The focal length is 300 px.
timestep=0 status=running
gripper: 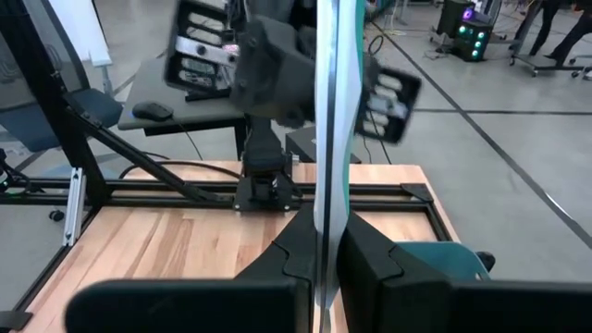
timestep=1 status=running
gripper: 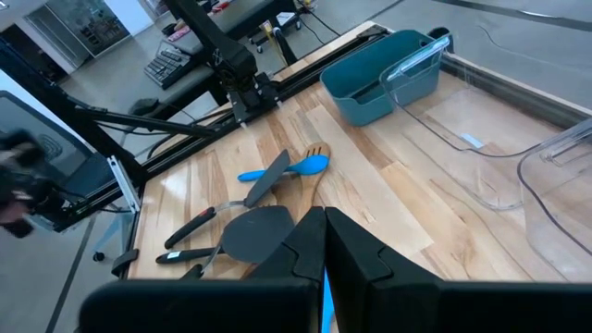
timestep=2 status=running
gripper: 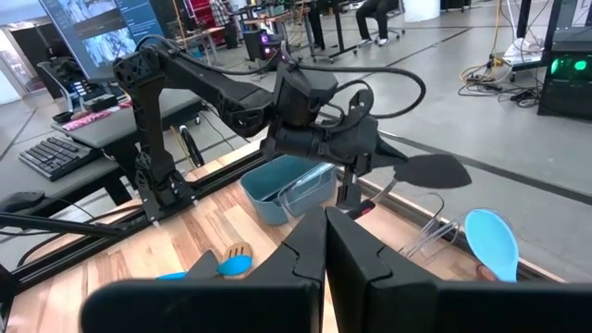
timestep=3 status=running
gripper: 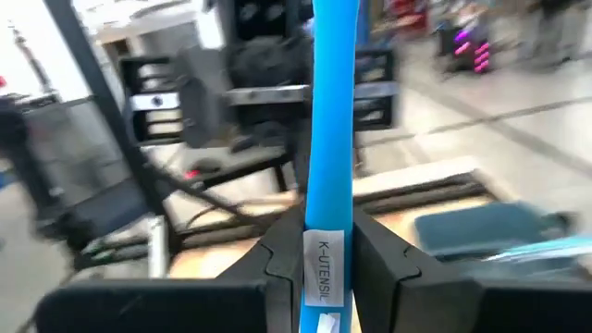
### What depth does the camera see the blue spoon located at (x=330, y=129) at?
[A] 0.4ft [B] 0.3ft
[B]

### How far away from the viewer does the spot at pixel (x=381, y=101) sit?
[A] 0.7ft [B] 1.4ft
[A]

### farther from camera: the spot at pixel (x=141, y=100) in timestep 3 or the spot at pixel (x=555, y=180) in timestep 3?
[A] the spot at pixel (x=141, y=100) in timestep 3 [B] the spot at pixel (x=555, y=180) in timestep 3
[B]

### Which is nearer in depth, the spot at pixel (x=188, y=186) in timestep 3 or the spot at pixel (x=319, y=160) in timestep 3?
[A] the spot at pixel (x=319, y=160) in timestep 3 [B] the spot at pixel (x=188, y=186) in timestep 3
[A]

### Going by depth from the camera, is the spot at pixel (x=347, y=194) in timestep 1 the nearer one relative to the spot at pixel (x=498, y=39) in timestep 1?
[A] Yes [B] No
[A]

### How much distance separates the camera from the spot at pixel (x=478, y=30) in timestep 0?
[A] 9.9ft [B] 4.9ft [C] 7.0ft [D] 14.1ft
[D]

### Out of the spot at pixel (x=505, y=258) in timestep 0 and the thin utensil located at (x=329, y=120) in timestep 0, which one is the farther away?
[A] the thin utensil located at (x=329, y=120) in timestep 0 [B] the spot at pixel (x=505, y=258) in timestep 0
[B]

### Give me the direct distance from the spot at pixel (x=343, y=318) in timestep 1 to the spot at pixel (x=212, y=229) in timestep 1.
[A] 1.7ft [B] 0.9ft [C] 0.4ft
[A]

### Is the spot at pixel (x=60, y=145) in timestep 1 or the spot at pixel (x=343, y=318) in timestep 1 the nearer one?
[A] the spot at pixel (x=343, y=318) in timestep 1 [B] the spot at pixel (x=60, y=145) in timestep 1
[A]

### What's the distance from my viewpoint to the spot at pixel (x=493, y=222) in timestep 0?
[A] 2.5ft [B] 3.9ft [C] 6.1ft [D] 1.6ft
[C]

